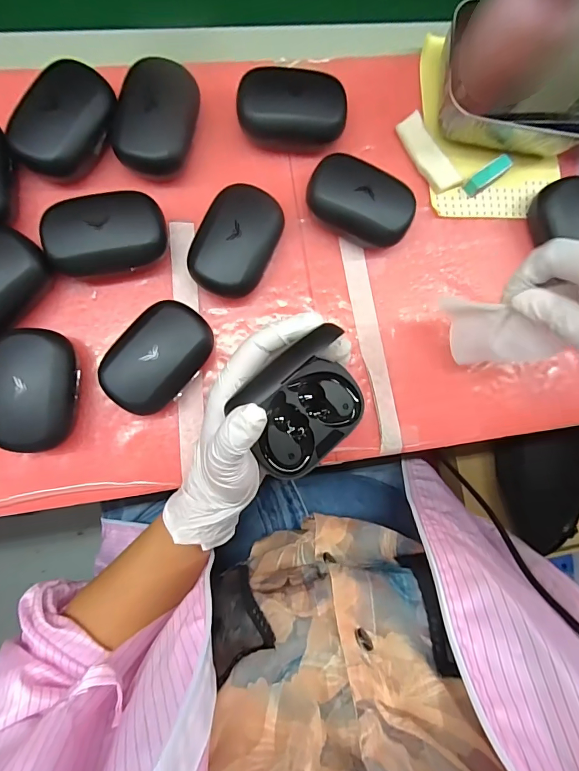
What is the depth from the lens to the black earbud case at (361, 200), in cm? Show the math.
Edge pixels: (312, 175), (408, 228)
Actual size across the view ≈ 9.0 cm
Apparent size = √((408 − 312)² + (228 − 175)²) = 110 px
Focal length ≈ 410 px
Distance from the camera = focal length × actual size ÷ apparent size = 410 × 9.0 ÷ 110 = 33.5 cm
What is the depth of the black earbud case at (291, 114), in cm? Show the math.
Edge pixels: (236, 109), (347, 109)
Actual size across the view ≈ 9.0 cm
Apparent size = 347 − 236 = 111 px
Distance from the camera = focal length × actual size ÷ apparent size = 410 × 9.0 ÷ 111 = 33.2 cm
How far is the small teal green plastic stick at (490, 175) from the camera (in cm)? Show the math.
Edge pixels: (465, 192), (511, 158)
Actual size across the view ≈ 5.0 cm
Apparent size = √((511 − 465)² + (192 − 158)²) = 57 px
Distance from the camera = focal length × actual size ÷ apparent size = 410 × 5.0 ÷ 57 = 36.0 cm
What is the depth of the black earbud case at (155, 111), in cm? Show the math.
Edge pixels: (156, 57), (156, 179)
Actual size across the view ≈ 9.5 cm
Apparent size = 179 − 57 = 122 px
Distance from the camera = focal length × actual size ÷ apparent size = 410 × 9.5 ÷ 122 = 31.9 cm
